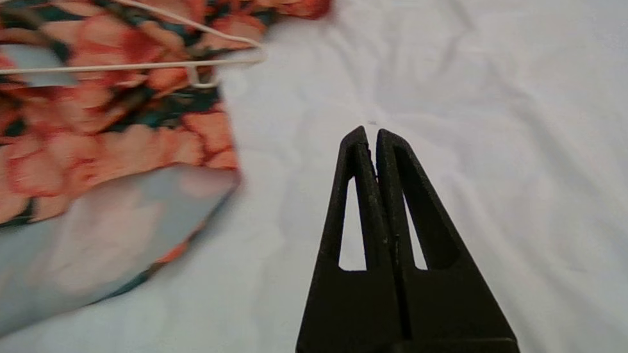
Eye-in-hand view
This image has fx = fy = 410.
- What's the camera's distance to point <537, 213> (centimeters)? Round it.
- Point <537, 213> sits about 28 cm away.
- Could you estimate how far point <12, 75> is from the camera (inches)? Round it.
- The depth is 15 in.
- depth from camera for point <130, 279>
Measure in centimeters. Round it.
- The camera is 29 cm from point <130, 279>.
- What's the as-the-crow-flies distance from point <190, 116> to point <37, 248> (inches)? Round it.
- 6 in or so.
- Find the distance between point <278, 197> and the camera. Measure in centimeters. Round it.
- Point <278, 197> sits about 32 cm away.
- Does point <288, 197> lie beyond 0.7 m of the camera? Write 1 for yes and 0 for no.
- 0
